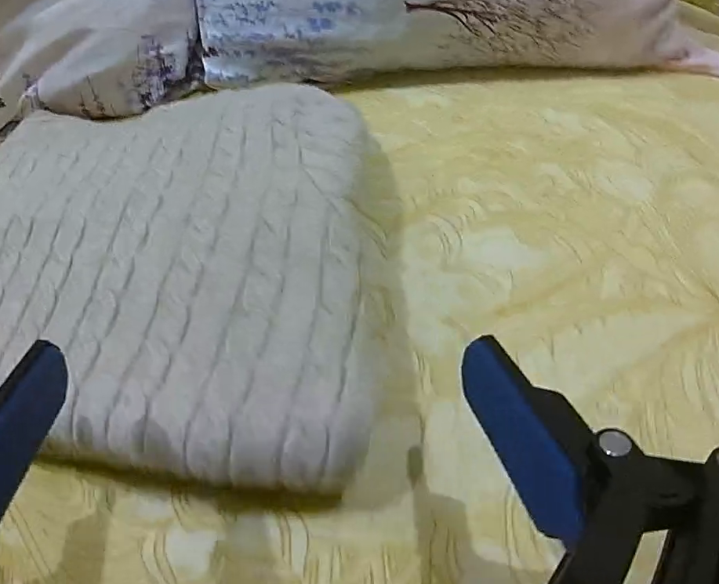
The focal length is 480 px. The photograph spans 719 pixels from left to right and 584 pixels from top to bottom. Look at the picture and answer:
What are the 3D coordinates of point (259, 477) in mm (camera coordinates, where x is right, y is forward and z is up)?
(-26, 130, -54)

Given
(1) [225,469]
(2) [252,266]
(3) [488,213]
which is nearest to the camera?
(1) [225,469]

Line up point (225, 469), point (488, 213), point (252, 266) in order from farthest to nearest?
point (488, 213) > point (252, 266) > point (225, 469)

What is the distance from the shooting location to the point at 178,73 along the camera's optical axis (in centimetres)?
31.8

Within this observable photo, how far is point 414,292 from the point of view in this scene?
208mm

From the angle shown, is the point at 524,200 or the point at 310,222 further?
the point at 524,200

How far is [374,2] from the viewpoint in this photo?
269mm

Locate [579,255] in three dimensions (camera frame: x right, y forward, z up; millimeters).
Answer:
(106, 213, 13)

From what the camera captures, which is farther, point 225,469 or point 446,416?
point 446,416

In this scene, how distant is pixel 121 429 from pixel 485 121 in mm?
263

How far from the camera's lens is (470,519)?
0.146m

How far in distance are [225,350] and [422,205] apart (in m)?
0.135

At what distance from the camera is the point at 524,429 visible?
0.090 m

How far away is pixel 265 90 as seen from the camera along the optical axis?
0.250 m

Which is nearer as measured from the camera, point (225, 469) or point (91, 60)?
point (225, 469)

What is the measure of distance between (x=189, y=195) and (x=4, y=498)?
14.6 centimetres

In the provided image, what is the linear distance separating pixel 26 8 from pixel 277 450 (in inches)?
14.07

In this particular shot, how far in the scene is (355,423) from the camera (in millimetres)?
129

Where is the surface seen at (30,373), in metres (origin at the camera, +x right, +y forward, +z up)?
(-0.066, 0.082, -0.020)

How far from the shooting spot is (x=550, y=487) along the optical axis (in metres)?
0.079

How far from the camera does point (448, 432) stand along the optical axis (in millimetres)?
167

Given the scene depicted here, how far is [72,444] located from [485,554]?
140 mm

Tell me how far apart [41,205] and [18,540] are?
0.150 m
